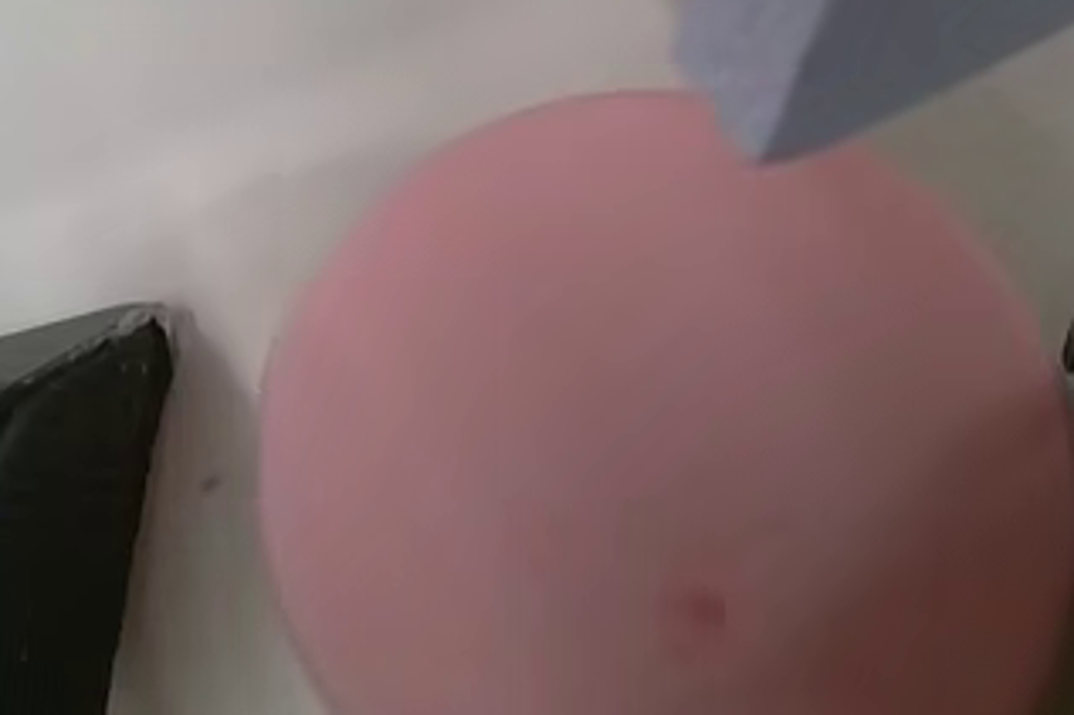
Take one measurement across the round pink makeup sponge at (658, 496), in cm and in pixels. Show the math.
Real size ~ 5.1 cm
Edge pixels: (266, 386), (1065, 612)
Size in pixels = sqrt((1065 - 266)**2 + (612 - 386)**2) = 830 px
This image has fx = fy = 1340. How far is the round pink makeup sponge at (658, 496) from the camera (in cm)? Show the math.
Depth = focal length * real size / size in pixels = 1340 * 5.1 / 830 = 8.2 cm
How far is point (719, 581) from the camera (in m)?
0.08
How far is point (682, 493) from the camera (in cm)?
8.3
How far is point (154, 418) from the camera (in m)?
0.09
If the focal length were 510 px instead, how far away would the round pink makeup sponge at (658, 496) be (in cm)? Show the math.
Depth = focal length * real size / size in pixels = 510 * 5.1 / 830 = 3.1 cm
